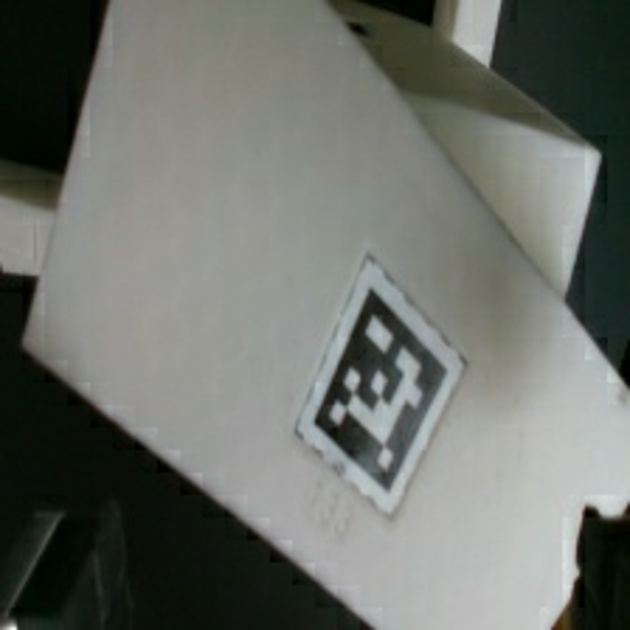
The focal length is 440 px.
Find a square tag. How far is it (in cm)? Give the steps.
Location: (386, 378)
Endpoints: (325, 359), (439, 414)
Size in the image = √((439 - 325)² + (414 - 359)²) = 127 px
True size ≈ 2.4 cm
Depth = focal length × true size / size in the image = 440 × 2.4 / 127 = 8.3 cm
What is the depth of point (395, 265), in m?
0.082
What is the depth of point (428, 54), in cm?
15.9
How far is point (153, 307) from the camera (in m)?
0.081
